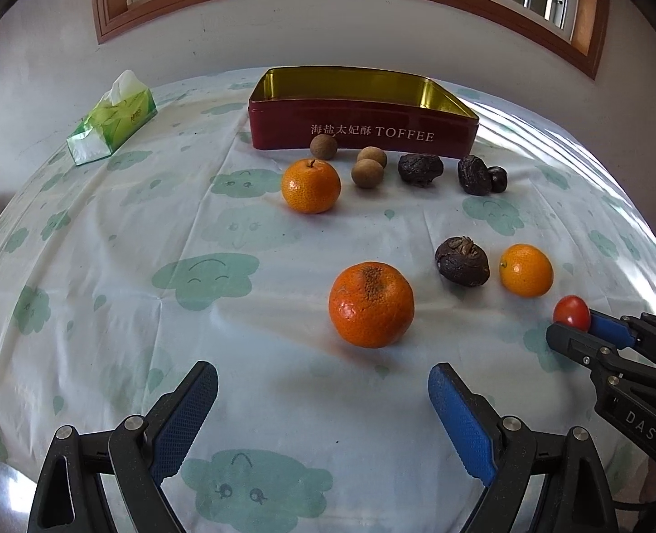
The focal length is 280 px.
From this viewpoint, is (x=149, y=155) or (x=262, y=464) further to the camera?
(x=149, y=155)

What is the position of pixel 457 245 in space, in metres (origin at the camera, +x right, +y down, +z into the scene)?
(0.079, -0.014, 0.158)

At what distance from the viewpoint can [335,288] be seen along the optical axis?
0.13m

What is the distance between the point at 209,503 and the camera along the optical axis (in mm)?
83

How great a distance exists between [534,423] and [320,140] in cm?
26.2

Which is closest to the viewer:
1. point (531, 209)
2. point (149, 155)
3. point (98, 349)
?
point (98, 349)

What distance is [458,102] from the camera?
27.0cm

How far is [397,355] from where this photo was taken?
0.436 ft

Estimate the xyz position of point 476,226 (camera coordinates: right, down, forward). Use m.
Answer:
(0.118, -0.033, 0.198)

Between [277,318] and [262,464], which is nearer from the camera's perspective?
[262,464]

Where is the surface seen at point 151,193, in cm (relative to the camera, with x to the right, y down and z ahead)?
(-16.0, -7.0, 21.3)

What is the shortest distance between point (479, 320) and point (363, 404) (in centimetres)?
8.6

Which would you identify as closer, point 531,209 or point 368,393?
point 368,393

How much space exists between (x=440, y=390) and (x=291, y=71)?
41.4cm

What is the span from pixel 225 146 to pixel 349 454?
0.29 m

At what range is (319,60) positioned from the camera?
584 millimetres

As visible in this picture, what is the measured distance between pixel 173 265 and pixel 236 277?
0.158ft

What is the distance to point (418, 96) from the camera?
0.36 metres

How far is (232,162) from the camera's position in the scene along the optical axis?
23.8 centimetres

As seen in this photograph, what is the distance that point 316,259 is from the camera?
0.17 metres

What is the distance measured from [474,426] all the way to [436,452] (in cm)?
4.9

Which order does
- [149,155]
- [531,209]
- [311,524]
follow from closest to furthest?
1. [311,524]
2. [531,209]
3. [149,155]

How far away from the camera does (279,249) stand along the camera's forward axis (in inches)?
6.83
